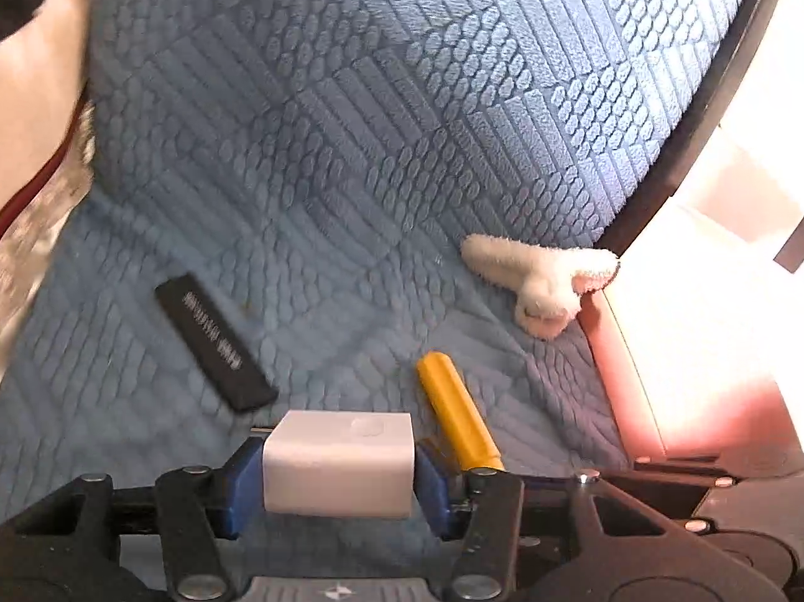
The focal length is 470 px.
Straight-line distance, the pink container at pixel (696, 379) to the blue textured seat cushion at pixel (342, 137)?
255 mm.
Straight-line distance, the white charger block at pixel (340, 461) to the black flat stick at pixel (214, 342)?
112 mm.
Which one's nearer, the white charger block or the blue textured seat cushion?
The white charger block.
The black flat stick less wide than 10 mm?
No.
